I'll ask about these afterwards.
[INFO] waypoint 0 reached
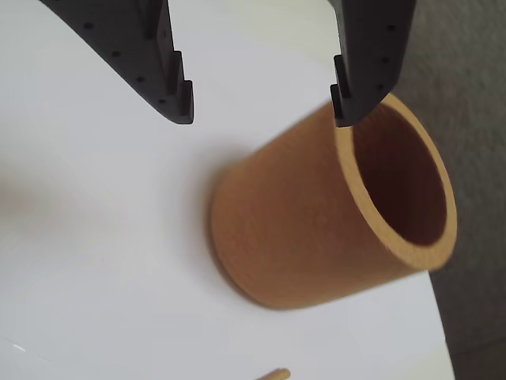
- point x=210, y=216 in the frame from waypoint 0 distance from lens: 22.4 cm
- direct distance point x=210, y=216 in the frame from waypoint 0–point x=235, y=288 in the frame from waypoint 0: 8.4 cm
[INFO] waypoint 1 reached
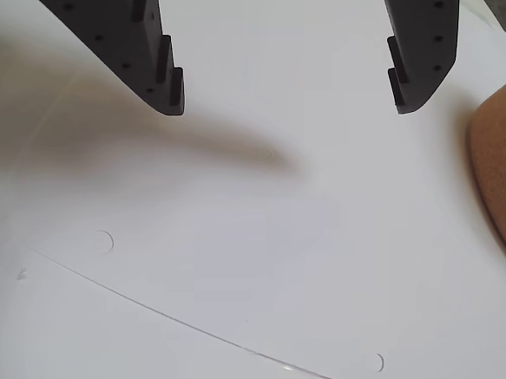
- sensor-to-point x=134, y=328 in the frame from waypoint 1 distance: 10.6 cm
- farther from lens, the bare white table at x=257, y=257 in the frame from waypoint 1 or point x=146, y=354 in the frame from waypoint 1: the bare white table at x=257, y=257 in the frame from waypoint 1
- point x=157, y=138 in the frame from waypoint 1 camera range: 14.4 cm
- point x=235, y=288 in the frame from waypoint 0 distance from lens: 21.5 cm
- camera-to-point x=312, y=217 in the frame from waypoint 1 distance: 16.5 cm
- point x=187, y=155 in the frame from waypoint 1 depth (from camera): 14.7 cm
